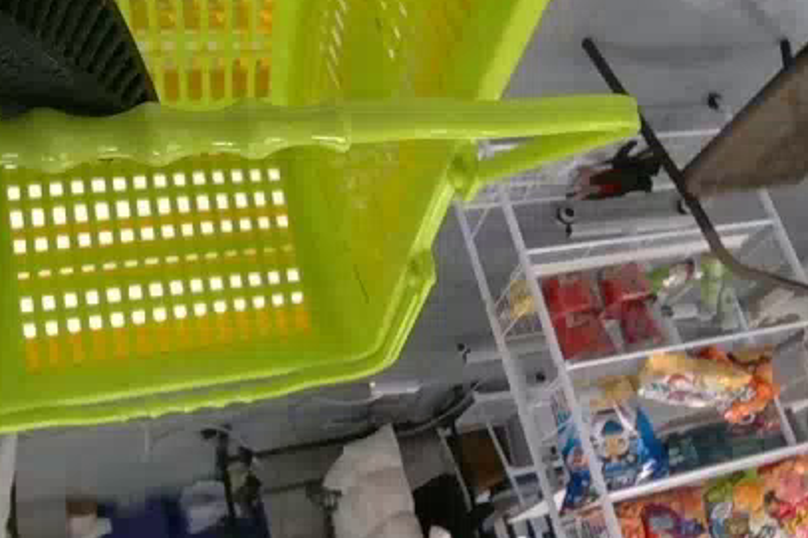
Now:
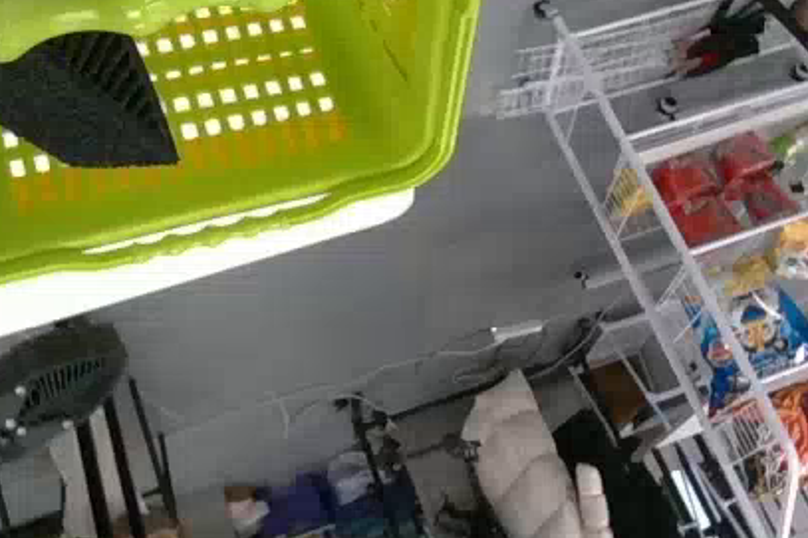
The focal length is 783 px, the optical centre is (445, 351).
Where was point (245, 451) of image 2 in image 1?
[98, 468]
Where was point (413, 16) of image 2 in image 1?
[387, 269]
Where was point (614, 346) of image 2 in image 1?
[482, 415]
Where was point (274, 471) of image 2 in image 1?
[124, 490]
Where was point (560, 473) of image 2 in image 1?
[414, 533]
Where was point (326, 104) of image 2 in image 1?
[297, 297]
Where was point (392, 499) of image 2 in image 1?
[242, 534]
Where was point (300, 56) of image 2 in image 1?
[280, 253]
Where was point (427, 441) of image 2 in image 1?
[286, 481]
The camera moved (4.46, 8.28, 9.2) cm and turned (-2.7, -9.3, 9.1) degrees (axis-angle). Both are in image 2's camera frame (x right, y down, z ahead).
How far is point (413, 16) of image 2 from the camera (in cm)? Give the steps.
Same point in image 1: (387, 269)
Lens distortion: small
Corrected for the turn = (387, 269) rotated by (2.7, 9.3, -9.1) degrees = (499, 232)
Shift in y = 232 - 16 = 216 px
Pixels from centre = 232 - 351 = -119 px
Depth = (focal length * move down - pixels from centre * move ahead) / shift = (783 * 8.28 - (-119) * 9.2) / 216 = (6483.24 - (-1094.8)) / 216 = 7578.04 / 216 = 35.1 cm
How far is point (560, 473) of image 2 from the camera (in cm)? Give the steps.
Same point in image 1: (414, 533)
Lens distortion: small
Corrected for the turn = (414, 533) rotated by (2.7, 9.3, -9.1) degrees = (567, 489)
Shift in y = 489 - 473 = 16 px
Pixels from centre = 489 - 351 = 138 px
Depth = (focal length * move down - pixels from centre * move ahead) / shift = (783 * 8.28 - 138 * 9.2) / 16 = (6483.24 - 1269.6) / 16 = 5213.64 / 16 = 325.9 cm
